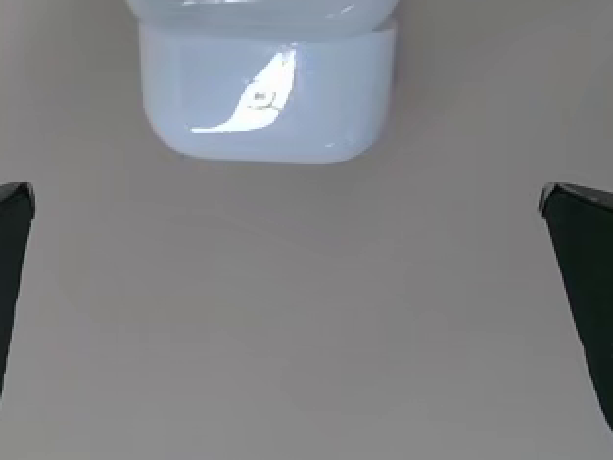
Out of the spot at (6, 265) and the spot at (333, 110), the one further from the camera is the spot at (333, 110).
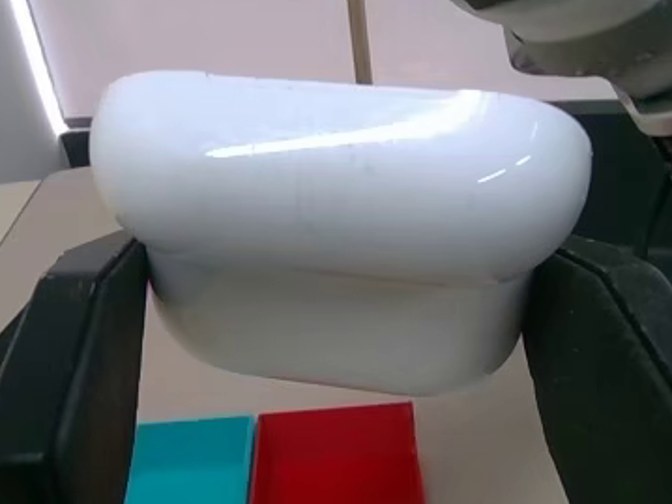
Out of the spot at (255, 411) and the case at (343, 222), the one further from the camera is the spot at (255, 411).
